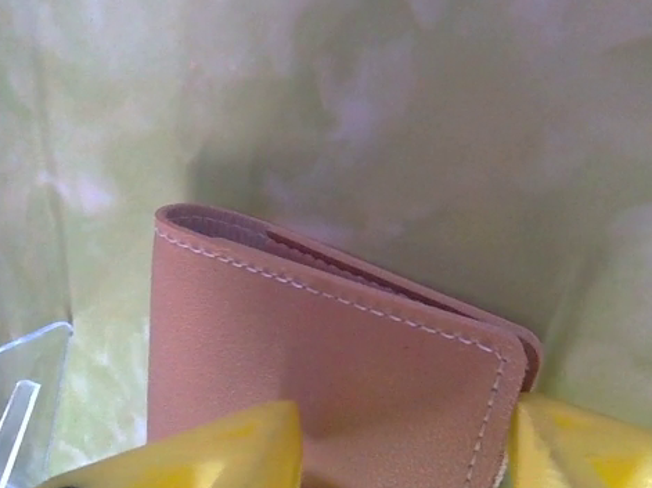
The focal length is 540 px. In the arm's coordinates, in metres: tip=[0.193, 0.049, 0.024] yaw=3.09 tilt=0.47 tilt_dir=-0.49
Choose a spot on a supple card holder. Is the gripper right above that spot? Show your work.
Supple card holder: pixel (406, 379)
Going straight down, the gripper lands at: (403, 421)
Gap right in the picture ≈ 0.002 m
Gap up in the picture ≈ 0.010 m
Picture right, in the arm's axes = (cos(yaw), sin(yaw)) = (cos(3.09), sin(3.09)) = (-0.999, 0.052)
Picture up, in the arm's axes = (-sin(yaw), cos(yaw)) = (-0.052, -0.999)
Move = gap right × picture right + gap up × picture up = 0.002 × (-0.999, 0.052) + 0.010 × (-0.052, -0.999) = (-0.003, -0.010) m
New position = tip + move = (0.193, 0.049) + (-0.003, -0.010) = (0.190, 0.039) m
Distance to move = √((-0.003)² + (-0.010)²) = 0.010 m
Lined up (within 0.02 m)? 0.010 < 0.02, so yes
